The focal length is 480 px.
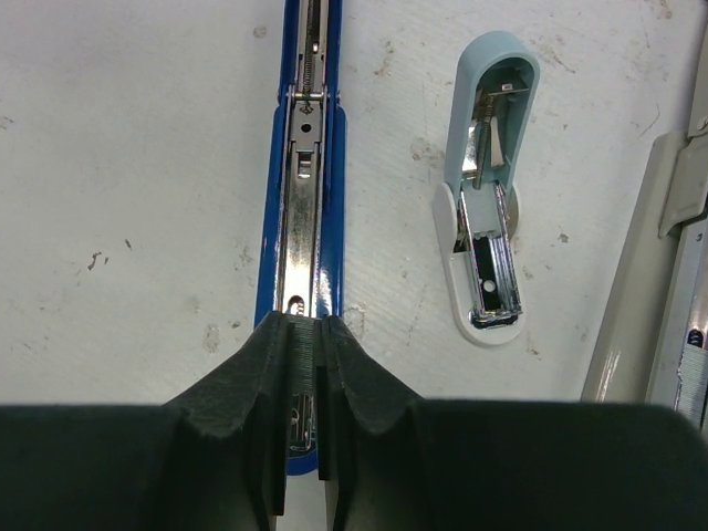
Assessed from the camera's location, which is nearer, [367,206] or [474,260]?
[474,260]

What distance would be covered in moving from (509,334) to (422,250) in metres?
0.048

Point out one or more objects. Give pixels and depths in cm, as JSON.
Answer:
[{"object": "long grey stapler", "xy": [699, 256], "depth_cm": 18.3}, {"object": "pale blue-green mini stapler", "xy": [486, 220], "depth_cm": 19.0}, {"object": "blue stapler", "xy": [306, 210], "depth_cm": 17.3}]

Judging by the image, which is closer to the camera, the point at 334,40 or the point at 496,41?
the point at 496,41

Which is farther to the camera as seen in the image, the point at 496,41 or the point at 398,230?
the point at 398,230

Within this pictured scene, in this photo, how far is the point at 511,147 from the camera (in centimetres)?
17.4

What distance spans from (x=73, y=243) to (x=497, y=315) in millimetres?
180

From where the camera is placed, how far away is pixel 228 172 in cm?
21.0

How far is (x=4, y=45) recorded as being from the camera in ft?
0.713

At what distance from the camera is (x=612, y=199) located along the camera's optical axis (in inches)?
8.49

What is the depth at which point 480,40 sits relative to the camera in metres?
0.155

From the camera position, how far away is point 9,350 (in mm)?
189

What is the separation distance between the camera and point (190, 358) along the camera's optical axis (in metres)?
0.193

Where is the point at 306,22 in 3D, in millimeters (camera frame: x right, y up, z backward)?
(-20, 101, -198)

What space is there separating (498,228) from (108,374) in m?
0.167

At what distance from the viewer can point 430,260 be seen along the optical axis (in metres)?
0.206

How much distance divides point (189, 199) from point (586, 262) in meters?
0.172

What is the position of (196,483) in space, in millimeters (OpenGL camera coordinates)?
(-15, -21, -45)
